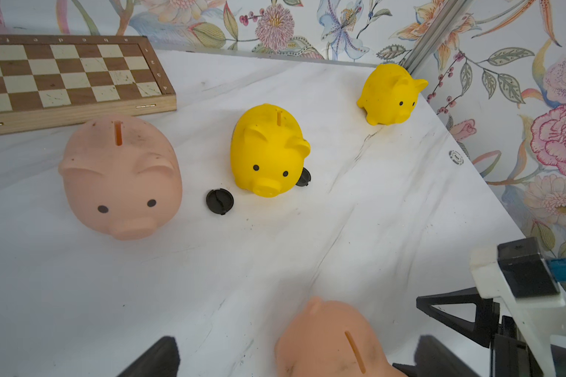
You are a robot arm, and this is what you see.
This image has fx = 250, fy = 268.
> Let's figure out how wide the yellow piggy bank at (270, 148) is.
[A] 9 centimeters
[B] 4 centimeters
A
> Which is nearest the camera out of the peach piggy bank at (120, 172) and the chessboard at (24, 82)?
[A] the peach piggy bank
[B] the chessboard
A
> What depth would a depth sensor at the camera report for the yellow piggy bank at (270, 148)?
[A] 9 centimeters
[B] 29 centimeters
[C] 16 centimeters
B
